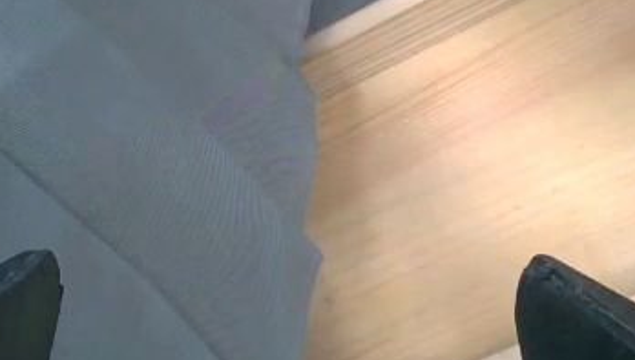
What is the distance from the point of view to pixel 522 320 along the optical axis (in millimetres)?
146

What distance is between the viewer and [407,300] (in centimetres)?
45.0

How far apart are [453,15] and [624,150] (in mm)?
133

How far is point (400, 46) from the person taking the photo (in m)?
0.50

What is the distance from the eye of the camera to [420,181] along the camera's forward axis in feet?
1.56

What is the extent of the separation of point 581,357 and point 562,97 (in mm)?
369

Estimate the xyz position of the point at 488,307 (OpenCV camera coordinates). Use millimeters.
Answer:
(92, 69, 431)

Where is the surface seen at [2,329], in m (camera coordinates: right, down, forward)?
(-0.049, 0.023, 0.121)

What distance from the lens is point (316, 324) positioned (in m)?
0.47

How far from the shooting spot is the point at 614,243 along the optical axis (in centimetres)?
42.0

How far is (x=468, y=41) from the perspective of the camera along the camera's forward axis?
1.643 ft

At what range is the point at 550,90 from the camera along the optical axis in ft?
1.54

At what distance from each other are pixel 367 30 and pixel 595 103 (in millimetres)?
141

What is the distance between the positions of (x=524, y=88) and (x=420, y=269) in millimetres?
126

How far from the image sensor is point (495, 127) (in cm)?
47.2

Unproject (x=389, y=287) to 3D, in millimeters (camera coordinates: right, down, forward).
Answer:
(41, 62, 457)
